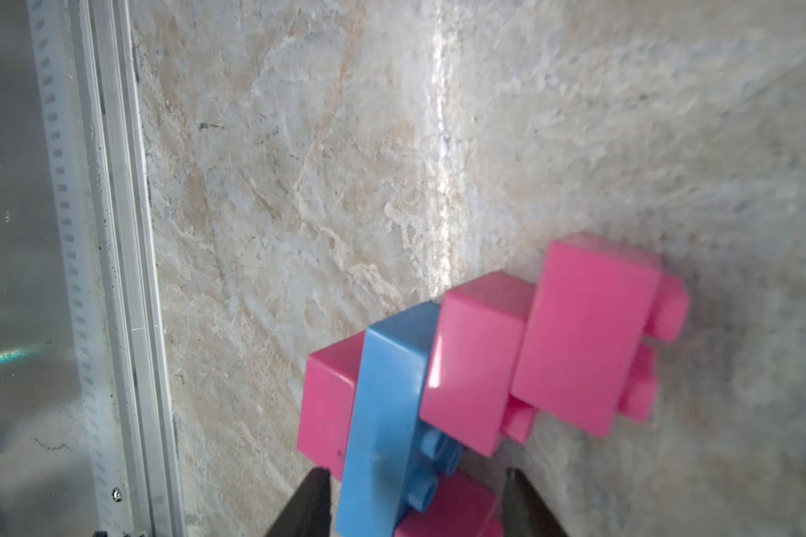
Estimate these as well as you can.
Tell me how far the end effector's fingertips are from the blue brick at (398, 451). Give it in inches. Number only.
0.5

